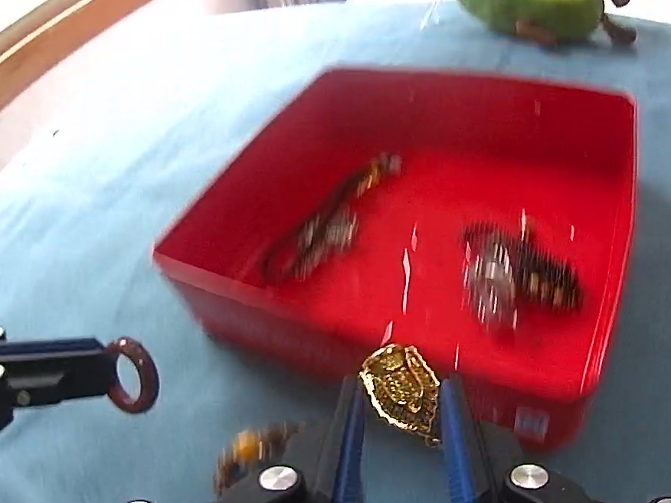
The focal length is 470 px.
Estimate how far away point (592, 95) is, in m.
0.296
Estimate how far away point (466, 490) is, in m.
0.077
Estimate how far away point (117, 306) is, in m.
0.320
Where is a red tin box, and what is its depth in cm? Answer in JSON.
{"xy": [497, 148], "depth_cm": 36.8}
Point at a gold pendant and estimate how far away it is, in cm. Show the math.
Location: (403, 387)
Edges: (375, 351), (435, 434)
Apparent span = √((435 − 375)² + (434 − 351)²) = 102 px
True span ≈ 2.9 cm
Distance = focal length × true span ÷ apparent span = 470 × 2.9 ÷ 102 = 13.4 cm
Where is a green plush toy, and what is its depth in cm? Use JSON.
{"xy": [548, 0], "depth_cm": 44.1}
